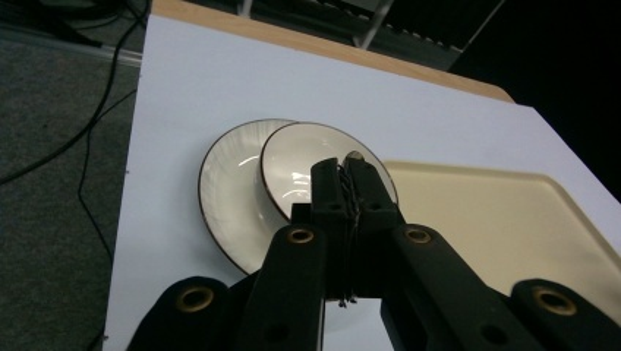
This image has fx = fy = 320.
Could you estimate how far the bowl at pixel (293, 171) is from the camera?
Somewhere near 26.6 cm.
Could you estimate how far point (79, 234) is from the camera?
Somewhere near 83.4 cm.
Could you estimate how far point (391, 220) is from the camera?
Somewhere near 8.1 cm.
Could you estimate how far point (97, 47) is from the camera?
Somewhere near 126.4 cm.
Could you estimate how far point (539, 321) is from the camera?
Somewhere near 5.2 cm.
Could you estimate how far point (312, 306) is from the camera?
Somewhere near 5.4 cm.
